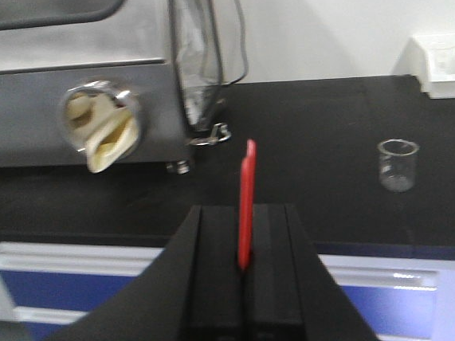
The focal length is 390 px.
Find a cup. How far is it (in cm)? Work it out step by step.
Location: (398, 153)
Endpoints: (398, 139), (398, 191)
Size in the image = 191 − 139 = 52 px
Physical size ≈ 8.6 cm
Distance = focal length × physical size / size in the image = 390 × 8.6 / 52 = 64.5 cm
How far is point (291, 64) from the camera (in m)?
1.212
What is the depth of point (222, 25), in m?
1.189
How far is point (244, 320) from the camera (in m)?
0.077
